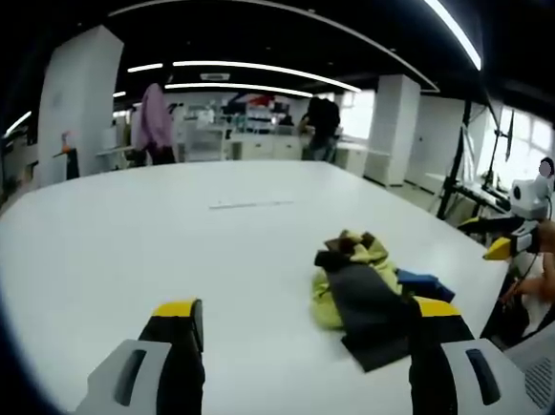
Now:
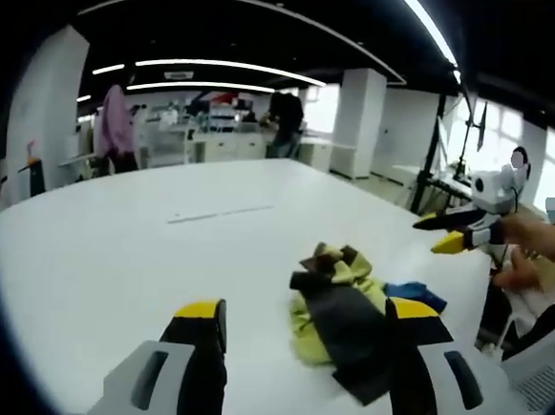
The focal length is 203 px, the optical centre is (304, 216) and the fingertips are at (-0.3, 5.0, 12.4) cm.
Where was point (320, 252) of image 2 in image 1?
[343, 236]
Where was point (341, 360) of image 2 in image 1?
[352, 328]
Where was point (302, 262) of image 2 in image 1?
[326, 243]
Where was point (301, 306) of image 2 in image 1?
[322, 279]
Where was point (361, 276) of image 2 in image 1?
[377, 259]
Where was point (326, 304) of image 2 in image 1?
[344, 278]
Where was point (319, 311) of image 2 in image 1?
[337, 283]
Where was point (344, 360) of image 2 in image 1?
[354, 328]
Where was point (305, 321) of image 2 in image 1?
[324, 289]
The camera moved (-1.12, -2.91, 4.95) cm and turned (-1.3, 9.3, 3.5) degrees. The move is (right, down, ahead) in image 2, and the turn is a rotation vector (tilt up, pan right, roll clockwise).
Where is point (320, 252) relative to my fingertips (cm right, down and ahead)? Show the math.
Match in image 1: (343, 236)
Lens distortion: small
Corrected for the turn = (343, 236) rotated by (1.3, -9.3, -3.5) degrees = (311, 230)
Disparity in y = 230 - 252 = -22 px
Pixels from centre = 230 - 216 = 14 px
Depth = (focal length × move down - pixels from centre × move ahead) / disparity = (203 × (-2.91) - 14 × 4.95) / (-22) = (-590.73 - 69.3) / (-22) = -660.03 / (-22) = 30.0 cm
Right of the camera = (x - centre x) × depth / focal length = (320 - 304) × 30.0 / 203 = 2.4 cm
Down from the camera = (y - centre y) × depth / focal length = (252 - 216) × 30.0 / 203 = 5.3 cm
Offset = (right, down, depth) - fingertips = (2.4, 5.3, 30.0) - (-0.3, 5.0, 12.4) = (2.7, 0.3, 17.6) cm
Between the fingers? no
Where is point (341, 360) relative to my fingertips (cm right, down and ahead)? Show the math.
Match in image 1: (352, 328)
Lens distortion: too large to triangulate
Estimated depth ≈ 16.3 cm
Right of the camera ≈ 3.7 cm
Down from the camera ≈ 14.3 cm
Offset = (right, down, depth) - fingertips = (3.7, 14.3, 16.3) - (-0.3, 5.0, 12.4) = (4.0, 9.3, 3.9) cm
Between the fingers? no
